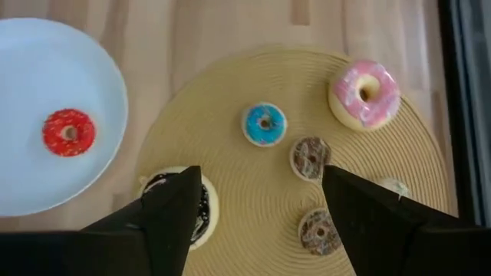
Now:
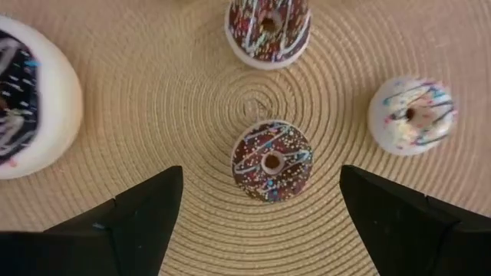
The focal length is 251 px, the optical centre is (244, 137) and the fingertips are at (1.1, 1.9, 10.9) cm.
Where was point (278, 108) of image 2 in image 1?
[318, 200]
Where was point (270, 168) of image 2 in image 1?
[320, 235]
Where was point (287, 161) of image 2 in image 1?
[329, 231]
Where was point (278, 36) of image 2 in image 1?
[319, 166]
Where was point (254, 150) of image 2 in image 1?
[312, 227]
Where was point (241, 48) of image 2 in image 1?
[301, 173]
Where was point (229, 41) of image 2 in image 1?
[294, 170]
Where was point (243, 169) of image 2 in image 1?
[308, 238]
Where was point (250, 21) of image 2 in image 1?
[305, 160]
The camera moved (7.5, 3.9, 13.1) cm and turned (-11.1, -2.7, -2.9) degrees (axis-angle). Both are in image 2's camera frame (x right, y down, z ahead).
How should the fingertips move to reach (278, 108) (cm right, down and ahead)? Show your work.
Match in image 1: (318, 200)
Lens distortion: small
With the camera's turn undone = (318, 200) rotated by (11.1, 2.7, 2.9) degrees = (327, 155)
Parallax in x = 327 - 278 = 49 px
Pixels from centre = 327 - 244 = 83 px
Depth = (focal length * move right - pixels from centre * move ahead) / parallax = (251 * 7.5 - 83 * 13.1) / 49 = (1882.5 - 1087.3) / 49 = 795.2 / 49 = 16.2 cm
Right of the camera = (x - centre x) * depth / focal length = (278 - 244) * 16.2 / 251 = 2.2 cm
Down from the camera = (y - centre y) * depth / focal length = (108 - 137) * 16.2 / 251 = -1.9 cm
Offset = (right, down, depth) - fingertips = (2.2, -1.9, 16.2) - (1.1, 1.9, 10.9) = (1.1, -3.8, 5.3) cm
Would closing now pinch that exact spot? no
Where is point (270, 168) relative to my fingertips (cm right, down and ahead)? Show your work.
Match in image 1: (320, 235)
Lens distortion: small
With the camera's turn undone = (320, 235) rotated by (11.1, 2.7, 2.9) degrees = (325, 187)
Parallax in x = 325 - 270 = 55 px
Pixels from centre = 325 - 244 = 81 px
Depth = (focal length * move right - pixels from centre * move ahead) / parallax = (251 * 7.5 - 81 * 13.1) / 55 = (1882.5 - 1061.1) / 55 = 821.4 / 55 = 14.9 cm
Right of the camera = (x - centre x) * depth / focal length = (270 - 244) * 14.9 / 251 = 1.5 cm
Down from the camera = (y - centre y) * depth / focal length = (168 - 137) * 14.9 / 251 = 1.8 cm
Offset = (right, down, depth) - fingertips = (1.5, 1.8, 14.9) - (1.1, 1.9, 10.9) = (0.4, -0.1, 4.0) cm
Would closing now pinch that exact spot? no
